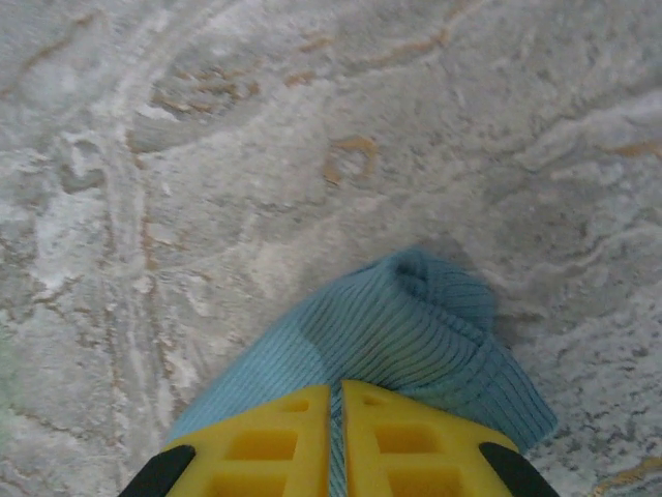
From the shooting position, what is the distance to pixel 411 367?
8.6 centimetres

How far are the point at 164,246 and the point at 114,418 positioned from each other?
75mm

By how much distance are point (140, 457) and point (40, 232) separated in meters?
0.10

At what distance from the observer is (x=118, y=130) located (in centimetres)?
13.1

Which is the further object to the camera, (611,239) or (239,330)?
(239,330)

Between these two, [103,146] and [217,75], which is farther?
[103,146]

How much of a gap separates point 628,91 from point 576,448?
7.0 centimetres

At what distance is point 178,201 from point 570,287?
106 mm

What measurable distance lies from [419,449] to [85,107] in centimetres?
14.6

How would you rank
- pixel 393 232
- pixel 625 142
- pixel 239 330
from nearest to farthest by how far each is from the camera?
pixel 625 142
pixel 393 232
pixel 239 330

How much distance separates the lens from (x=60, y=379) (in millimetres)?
164

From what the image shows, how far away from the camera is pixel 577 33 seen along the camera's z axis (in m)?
0.07

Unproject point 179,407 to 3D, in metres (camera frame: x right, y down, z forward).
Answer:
(-0.051, 0.053, 0.134)

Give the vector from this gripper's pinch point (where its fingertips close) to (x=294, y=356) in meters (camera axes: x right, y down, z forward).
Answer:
(-0.011, -0.008, 0.009)

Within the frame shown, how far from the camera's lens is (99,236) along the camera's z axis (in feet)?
0.47

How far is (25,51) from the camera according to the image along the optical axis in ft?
0.48

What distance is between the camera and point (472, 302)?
85mm

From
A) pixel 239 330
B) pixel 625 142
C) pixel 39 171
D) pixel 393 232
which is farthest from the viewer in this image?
pixel 39 171

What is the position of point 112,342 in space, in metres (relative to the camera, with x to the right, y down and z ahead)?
(-0.080, 0.034, 0.146)

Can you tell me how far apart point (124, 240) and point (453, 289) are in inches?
4.29

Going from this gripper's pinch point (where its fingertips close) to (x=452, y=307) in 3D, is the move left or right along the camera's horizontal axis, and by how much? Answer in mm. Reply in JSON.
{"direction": "right", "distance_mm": 25}

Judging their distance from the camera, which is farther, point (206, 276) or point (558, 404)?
point (206, 276)

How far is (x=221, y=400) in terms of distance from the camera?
118 mm

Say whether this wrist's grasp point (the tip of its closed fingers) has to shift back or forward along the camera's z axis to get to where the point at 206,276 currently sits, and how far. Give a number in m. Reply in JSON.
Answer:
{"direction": "forward", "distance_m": 0.028}

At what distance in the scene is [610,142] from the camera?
7.3cm

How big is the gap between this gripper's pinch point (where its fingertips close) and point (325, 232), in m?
0.04

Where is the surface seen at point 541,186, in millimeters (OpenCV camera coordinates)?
(41, -12, 79)
